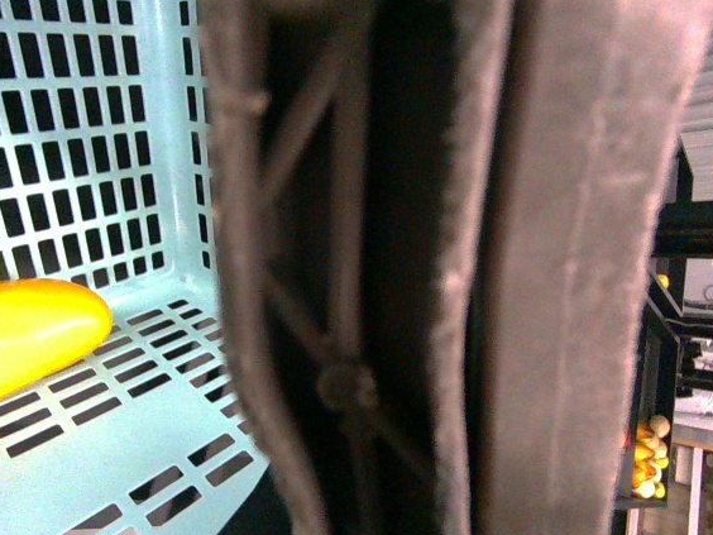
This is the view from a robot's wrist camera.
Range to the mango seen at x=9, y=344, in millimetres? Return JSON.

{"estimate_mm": 240}

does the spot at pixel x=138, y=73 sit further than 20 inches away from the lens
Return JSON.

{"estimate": false}

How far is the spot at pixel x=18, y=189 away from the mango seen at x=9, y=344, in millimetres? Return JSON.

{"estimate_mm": 84}

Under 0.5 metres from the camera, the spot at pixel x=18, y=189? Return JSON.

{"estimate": true}

